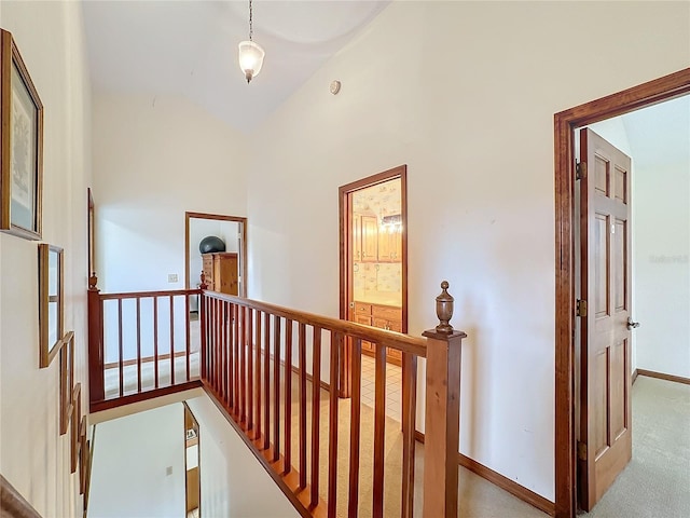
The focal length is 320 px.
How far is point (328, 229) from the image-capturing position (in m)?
3.27

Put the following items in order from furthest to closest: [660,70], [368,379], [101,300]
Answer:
1. [368,379]
2. [101,300]
3. [660,70]

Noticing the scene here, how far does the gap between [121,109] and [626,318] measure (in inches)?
216

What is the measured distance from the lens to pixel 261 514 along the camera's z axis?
2.25 meters

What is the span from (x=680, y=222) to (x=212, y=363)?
206 inches

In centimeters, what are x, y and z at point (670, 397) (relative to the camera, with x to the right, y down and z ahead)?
(321, 137, 321)

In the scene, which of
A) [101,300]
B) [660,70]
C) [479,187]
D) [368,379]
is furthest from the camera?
[368,379]

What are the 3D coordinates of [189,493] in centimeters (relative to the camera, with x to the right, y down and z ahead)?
(-296, 445, 615)

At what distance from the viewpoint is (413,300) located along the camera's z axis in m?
2.41

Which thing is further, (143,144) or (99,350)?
(143,144)

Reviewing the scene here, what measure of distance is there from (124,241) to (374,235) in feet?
11.6

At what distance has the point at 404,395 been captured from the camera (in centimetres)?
136

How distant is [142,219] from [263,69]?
94.0 inches

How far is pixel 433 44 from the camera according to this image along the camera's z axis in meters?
2.23

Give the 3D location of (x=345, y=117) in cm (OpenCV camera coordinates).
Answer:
(1, -133, 304)

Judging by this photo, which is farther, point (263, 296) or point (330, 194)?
point (263, 296)

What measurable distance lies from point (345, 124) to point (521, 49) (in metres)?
1.58

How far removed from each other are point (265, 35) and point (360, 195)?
2.56 m

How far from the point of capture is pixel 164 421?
4.61 m

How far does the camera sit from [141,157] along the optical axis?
4152 millimetres

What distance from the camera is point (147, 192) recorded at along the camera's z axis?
13.7 ft

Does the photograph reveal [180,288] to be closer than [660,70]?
No

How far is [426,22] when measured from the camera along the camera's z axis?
2268 mm
